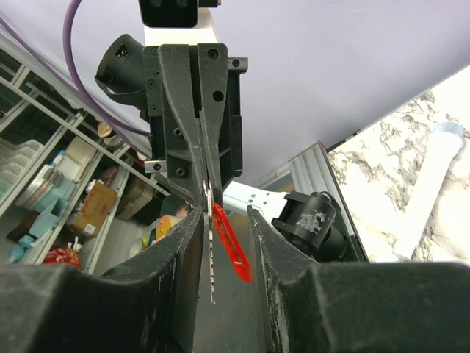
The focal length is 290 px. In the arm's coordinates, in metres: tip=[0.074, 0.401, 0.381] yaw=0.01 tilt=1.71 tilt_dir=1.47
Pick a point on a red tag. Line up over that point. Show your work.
Red tag: pixel (239, 260)
Where the gripper would land: (230, 220)
Gap right in the picture ≈ -0.012 m, ignoring height (the point only appears right of the landing spot because of the viewpoint)
Gap up in the picture ≈ -0.008 m
Picture right, in the arm's axes = (cos(yaw), sin(yaw)) = (cos(0.01), sin(0.01)) = (1.000, 0.010)
Picture up, in the arm's axes = (-sin(yaw), cos(yaw)) = (-0.010, 1.000)
Move = gap right · picture right + gap up · picture up = -0.012 · (1.000, 0.010) + (-0.008) · (-0.010, 1.000) = (-0.012, -0.008) m
New position = tip + move = (0.074, 0.401) + (-0.012, -0.008) = (0.062, 0.393) m
Distance to move = √((-0.012)² + (-0.008)²) = 0.014 m
Lined up before the move (within 0.02 m)? 0.014 < 0.02, so yes
